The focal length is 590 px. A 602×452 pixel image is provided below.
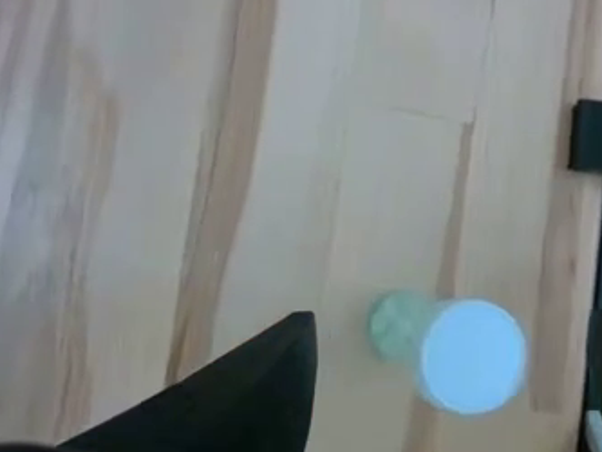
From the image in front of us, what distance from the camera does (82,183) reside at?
7.72 inches

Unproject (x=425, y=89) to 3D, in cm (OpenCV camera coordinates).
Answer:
(4.8, -5.2, 21.9)

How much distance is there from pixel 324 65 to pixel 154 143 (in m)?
0.064

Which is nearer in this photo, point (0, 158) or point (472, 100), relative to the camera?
point (0, 158)

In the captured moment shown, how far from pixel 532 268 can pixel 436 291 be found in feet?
0.139

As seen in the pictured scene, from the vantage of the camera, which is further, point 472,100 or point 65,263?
point 472,100

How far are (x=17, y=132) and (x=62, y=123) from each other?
13 mm

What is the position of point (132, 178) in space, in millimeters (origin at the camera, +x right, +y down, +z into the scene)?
(-52, -15, 199)

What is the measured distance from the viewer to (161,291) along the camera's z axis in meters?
0.198

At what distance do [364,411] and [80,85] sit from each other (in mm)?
142

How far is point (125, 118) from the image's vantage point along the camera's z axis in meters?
0.200

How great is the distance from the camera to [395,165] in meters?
0.215

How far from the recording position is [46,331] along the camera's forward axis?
0.192 meters

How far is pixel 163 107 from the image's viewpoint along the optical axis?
0.202 meters

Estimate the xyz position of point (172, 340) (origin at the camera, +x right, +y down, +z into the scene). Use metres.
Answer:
(-0.040, 0.037, 0.197)

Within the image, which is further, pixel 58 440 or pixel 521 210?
pixel 521 210

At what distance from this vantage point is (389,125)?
0.215 meters

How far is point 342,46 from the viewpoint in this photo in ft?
0.703

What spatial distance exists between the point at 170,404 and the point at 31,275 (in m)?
0.136

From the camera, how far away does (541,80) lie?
8.96 inches

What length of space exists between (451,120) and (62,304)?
0.147 metres
